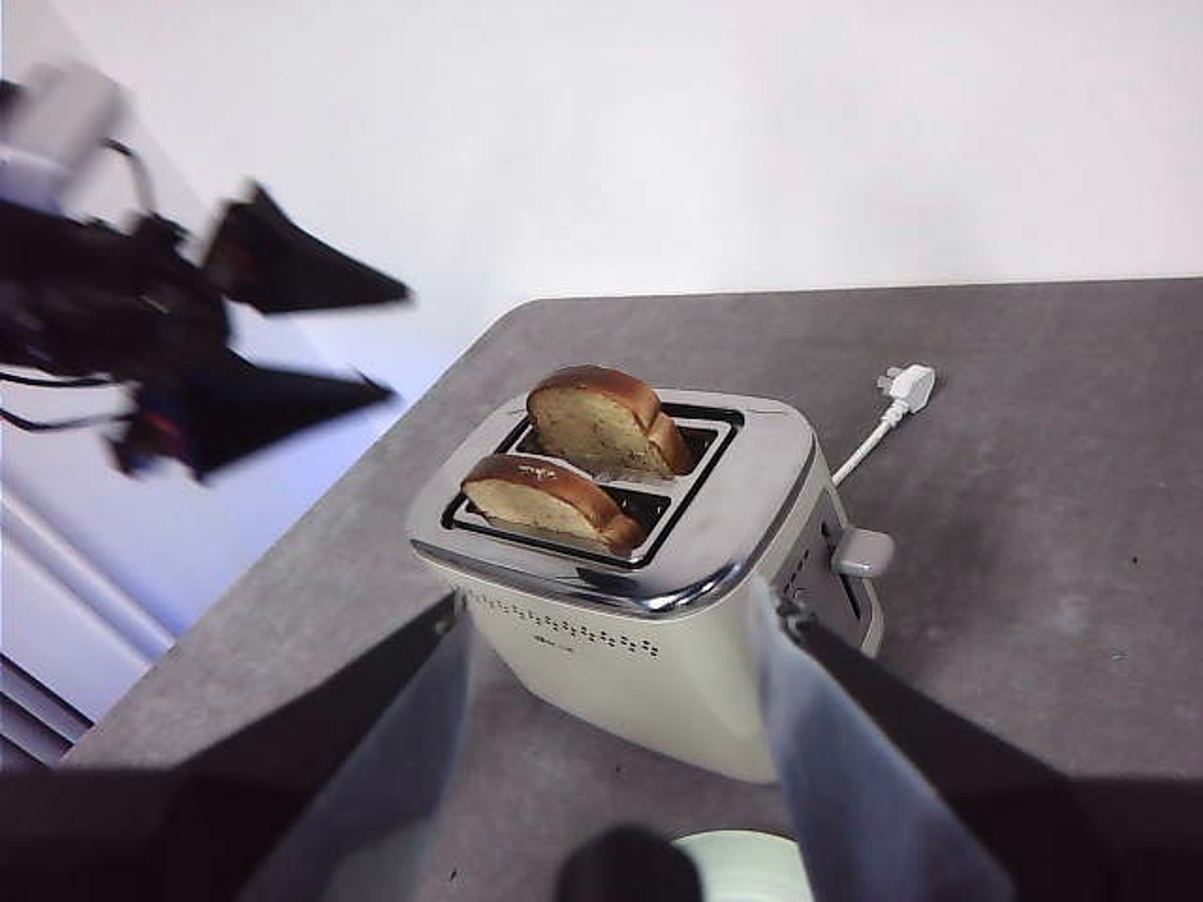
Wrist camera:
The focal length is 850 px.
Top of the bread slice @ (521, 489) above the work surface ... 22.3 cm
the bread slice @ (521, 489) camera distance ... 44.9 cm
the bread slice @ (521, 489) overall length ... 10.0 cm
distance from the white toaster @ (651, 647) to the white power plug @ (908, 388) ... 36.3 cm
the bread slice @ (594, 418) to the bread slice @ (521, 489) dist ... 7.4 cm
